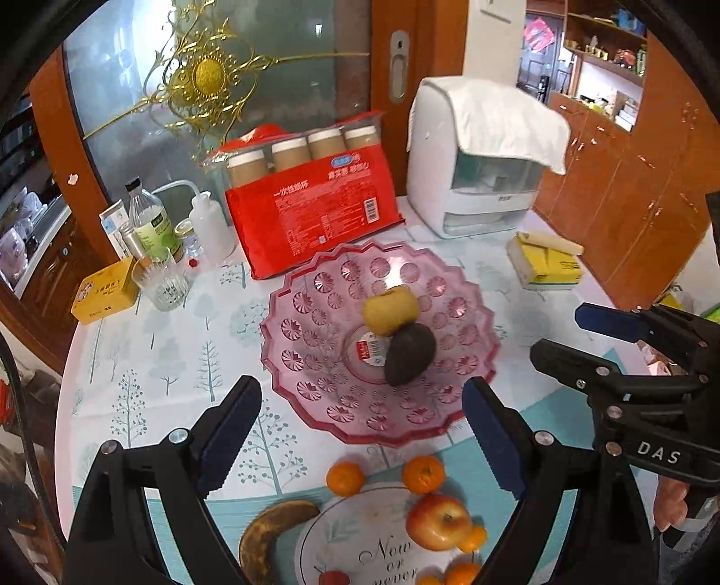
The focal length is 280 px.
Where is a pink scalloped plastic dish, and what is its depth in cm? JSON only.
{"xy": [315, 360], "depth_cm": 33.2}
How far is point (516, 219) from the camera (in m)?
0.509
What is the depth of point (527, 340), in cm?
36.9
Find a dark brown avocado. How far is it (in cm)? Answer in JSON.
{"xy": [411, 356], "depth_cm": 30.4}
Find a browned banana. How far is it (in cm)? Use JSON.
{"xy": [270, 536], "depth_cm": 20.0}
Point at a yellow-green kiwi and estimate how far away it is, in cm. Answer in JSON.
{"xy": [390, 312], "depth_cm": 32.8}
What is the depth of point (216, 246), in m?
0.454
